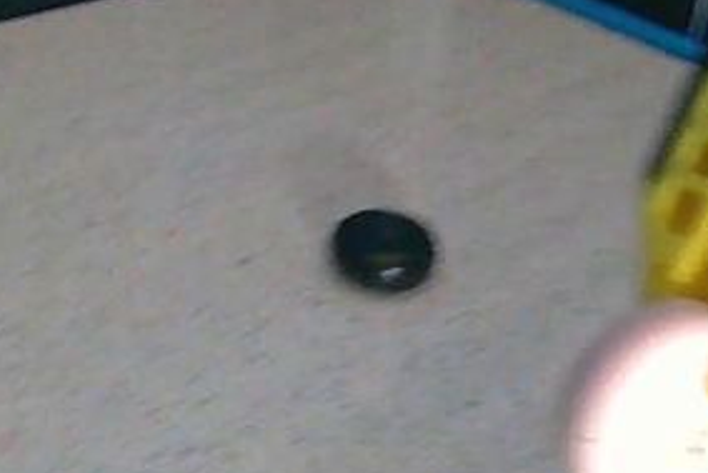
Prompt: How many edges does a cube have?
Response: Twelve edges.

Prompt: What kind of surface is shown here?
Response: It's a pale tabletop with a faint wood-grain look.

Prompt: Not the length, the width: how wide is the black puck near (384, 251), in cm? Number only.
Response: 4.6

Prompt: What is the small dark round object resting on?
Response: The pale tabletop.

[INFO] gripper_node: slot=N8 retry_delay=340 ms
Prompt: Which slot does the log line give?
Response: The log line gives slot N8.

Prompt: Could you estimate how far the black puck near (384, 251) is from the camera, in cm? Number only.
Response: 42.5

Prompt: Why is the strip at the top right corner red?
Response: It's blue, not red.

